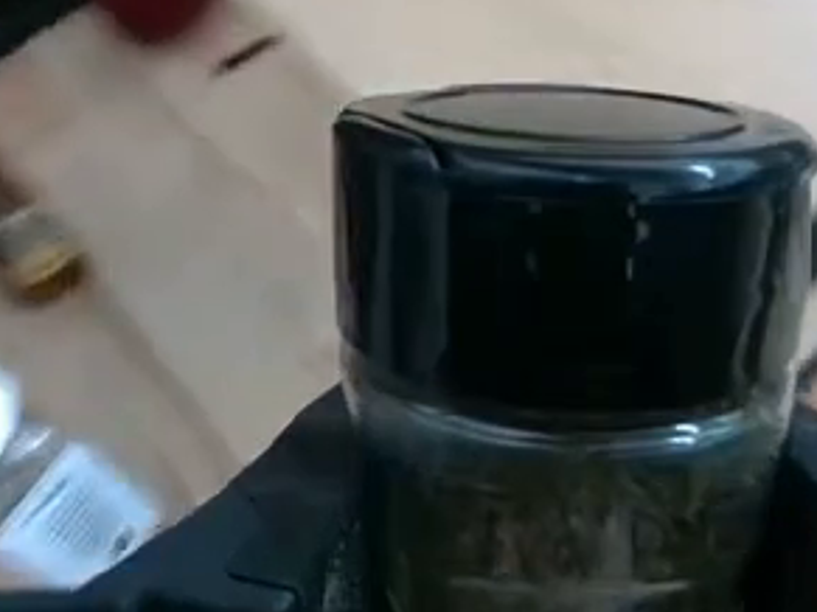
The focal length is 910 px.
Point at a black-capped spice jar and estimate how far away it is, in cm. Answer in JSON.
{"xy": [571, 388], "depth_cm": 7.0}
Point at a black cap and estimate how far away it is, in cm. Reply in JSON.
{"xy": [571, 203], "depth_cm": 6.6}
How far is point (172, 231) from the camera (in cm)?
46.2
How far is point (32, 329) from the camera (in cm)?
44.4
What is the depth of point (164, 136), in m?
0.510
